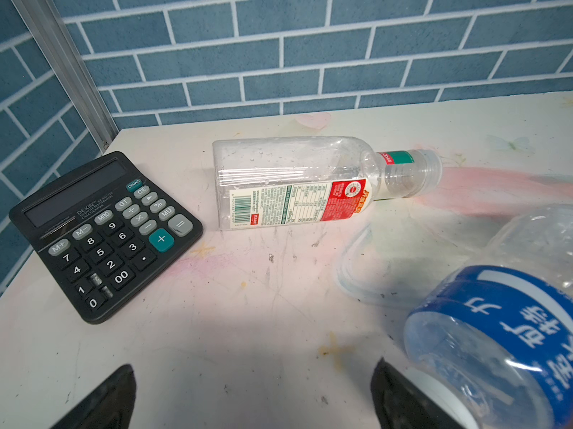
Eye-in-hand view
**Question:** Identify whether the blue-capped bottle is left or right of the gripper in the image.
**Answer:** right

**Question:** How far from the camera would you say the blue-capped bottle is (mm)? Roughly is fine.
**Answer:** 102 millimeters

